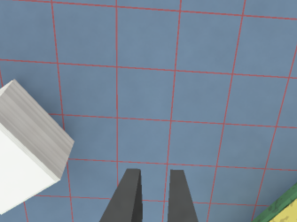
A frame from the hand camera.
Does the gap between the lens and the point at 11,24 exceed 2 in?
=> Yes.
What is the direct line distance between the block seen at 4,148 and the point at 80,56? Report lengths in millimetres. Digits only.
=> 36
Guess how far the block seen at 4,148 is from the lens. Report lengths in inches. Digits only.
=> 4.4
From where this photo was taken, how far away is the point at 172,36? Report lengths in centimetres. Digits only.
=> 11.8
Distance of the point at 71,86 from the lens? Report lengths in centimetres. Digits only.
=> 12.7
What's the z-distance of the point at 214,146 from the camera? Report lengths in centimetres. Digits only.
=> 13.6
